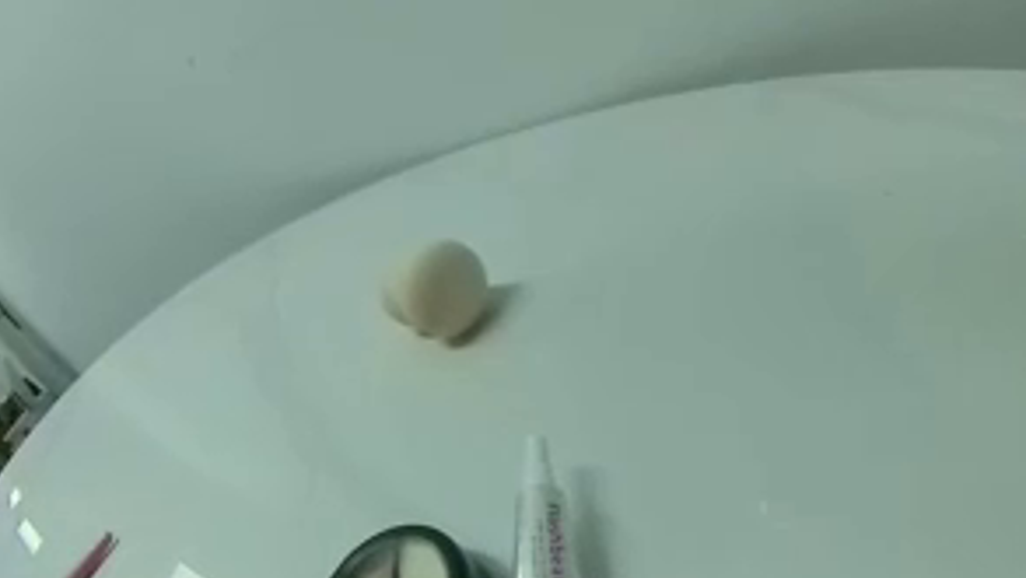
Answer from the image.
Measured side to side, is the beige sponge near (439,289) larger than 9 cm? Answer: no
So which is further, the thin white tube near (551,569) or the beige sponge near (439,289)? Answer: beige sponge
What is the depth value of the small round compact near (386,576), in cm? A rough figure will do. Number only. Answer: 13
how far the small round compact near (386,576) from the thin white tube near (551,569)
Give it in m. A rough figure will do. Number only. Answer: 0.05
